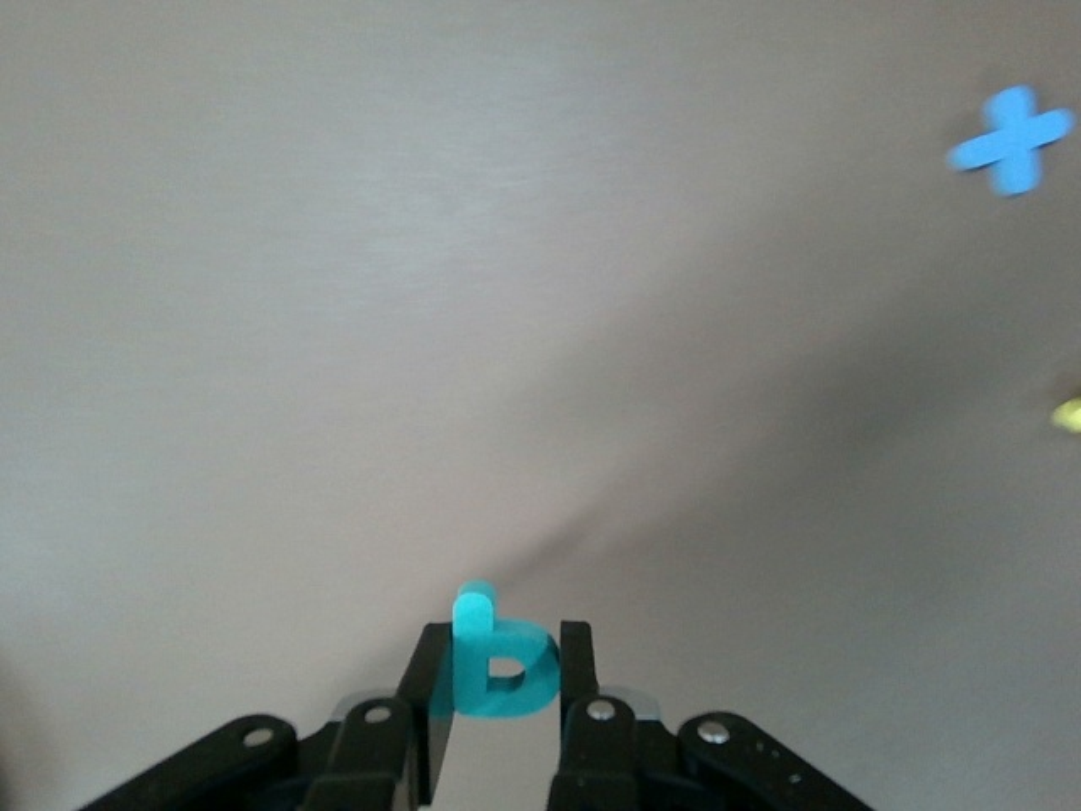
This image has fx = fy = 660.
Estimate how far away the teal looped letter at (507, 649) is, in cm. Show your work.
True size ≈ 2.3 cm
Opposite edges: (453, 649), (556, 649)
Size in pixels = 556 - 453 = 103 px
Depth = focal length × true size / size in pixels = 660 × 2.3 / 103 = 14.7 cm
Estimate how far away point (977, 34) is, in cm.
19.3
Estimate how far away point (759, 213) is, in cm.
20.9
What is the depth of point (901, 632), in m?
0.237
